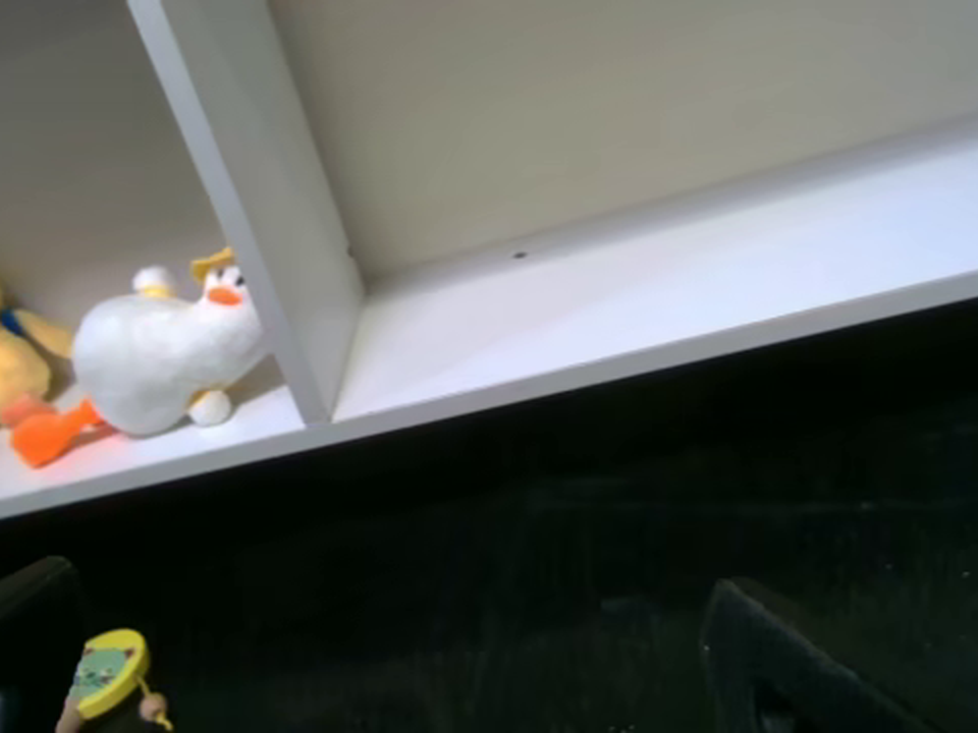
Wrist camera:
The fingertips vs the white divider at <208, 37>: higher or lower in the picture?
Lower

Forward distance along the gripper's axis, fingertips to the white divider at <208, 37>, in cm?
24.0 centimetres

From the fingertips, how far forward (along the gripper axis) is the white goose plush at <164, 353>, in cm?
22.7 centimetres

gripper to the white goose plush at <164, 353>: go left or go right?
Left

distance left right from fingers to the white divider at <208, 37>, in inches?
Left 3.4 inches

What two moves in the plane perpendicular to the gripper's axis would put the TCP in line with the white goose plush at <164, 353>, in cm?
Left 12.5 centimetres / down 7.8 centimetres

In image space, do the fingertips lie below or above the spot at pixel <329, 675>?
Above

